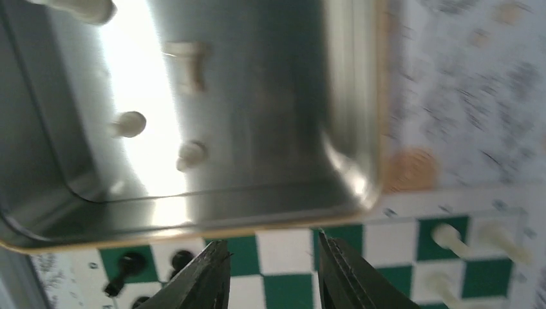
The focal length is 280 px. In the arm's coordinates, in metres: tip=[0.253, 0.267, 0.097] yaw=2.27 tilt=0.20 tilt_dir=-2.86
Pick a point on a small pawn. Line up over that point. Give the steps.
Small pawn: at (494, 237)
Where the gripper would land: (270, 179)
Offset right in the picture: about 0.157 m
Offset up in the picture: about -0.051 m
Picture right, in the arm's axes = (cos(yaw), sin(yaw)) = (cos(2.27), sin(2.27)) = (-0.644, 0.765)
Picture up, in the arm's axes = (-sin(yaw), cos(yaw)) = (-0.765, -0.644)
Move = offset right * picture right + offset up * picture up = 0.157 * (-0.644, 0.765) + (-0.051) * (-0.765, -0.644) = (-0.062, 0.153) m
New position = tip + move = (0.253, 0.267) + (-0.062, 0.153) = (0.191, 0.420) m
Distance to move = sqrt((-0.062)^2 + 0.153^2) = 0.165 m
Lined up to begin with (within 0.02 m)? 0.165 >= 0.02, so no
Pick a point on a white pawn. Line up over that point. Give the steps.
White pawn: at (446, 235)
Where the gripper would land: (270, 179)
Offset right in the picture: about 0.120 m
Offset up in the picture: about -0.046 m
Picture right, in the arm's axes = (cos(yaw), sin(yaw)) = (cos(2.27), sin(2.27)) = (-0.644, 0.765)
Picture up, in the arm's axes = (-sin(yaw), cos(yaw)) = (-0.765, -0.644)
Move = offset right * picture right + offset up * picture up = 0.120 * (-0.644, 0.765) + (-0.046) * (-0.765, -0.644) = (-0.042, 0.121) m
New position = tip + move = (0.253, 0.267) + (-0.042, 0.121) = (0.211, 0.388) m
Distance to move = sqrt((-0.042)^2 + 0.121^2) = 0.128 m
Lined up to begin with (within 0.02 m)? 0.128 >= 0.02, so no
